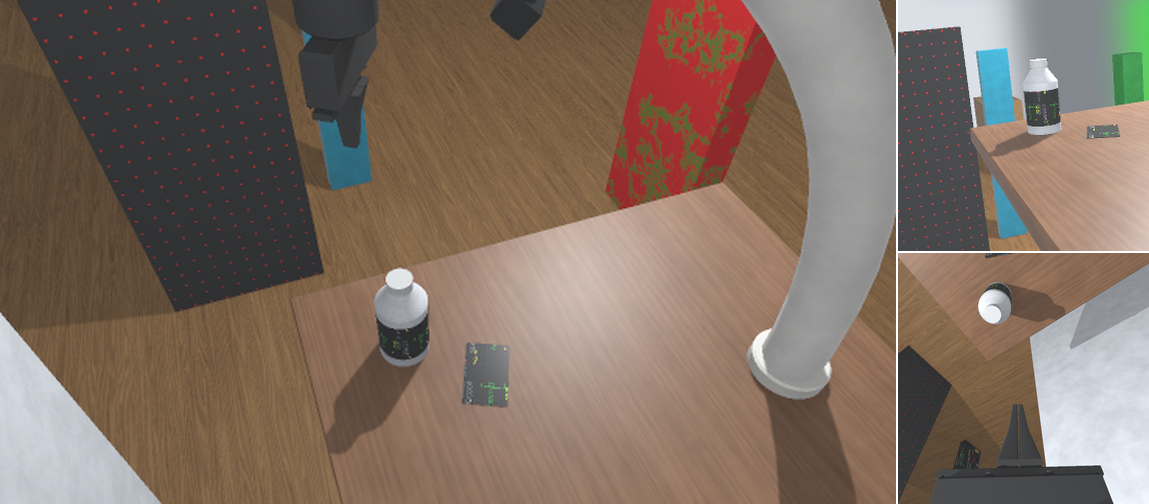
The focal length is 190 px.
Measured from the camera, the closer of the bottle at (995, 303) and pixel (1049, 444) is the bottle at (995, 303).
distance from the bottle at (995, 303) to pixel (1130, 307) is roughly 802 mm
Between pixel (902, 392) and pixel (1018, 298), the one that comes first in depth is pixel (1018, 298).
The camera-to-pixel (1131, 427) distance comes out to 510 mm.
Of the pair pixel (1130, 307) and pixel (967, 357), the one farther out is pixel (967, 357).
